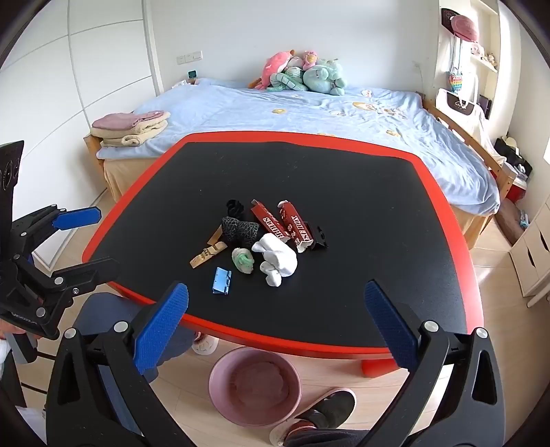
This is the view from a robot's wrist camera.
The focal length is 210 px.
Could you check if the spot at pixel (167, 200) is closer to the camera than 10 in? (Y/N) N.
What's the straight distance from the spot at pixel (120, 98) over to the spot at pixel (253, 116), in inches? 50.6 in or so.
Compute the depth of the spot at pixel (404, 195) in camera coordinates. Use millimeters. Its depth is about 363 mm.
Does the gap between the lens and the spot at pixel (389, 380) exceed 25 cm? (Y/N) Y.
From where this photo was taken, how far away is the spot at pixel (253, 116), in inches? The depth is 33.6 in.
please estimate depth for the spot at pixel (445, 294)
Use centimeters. 21.7 cm or so.
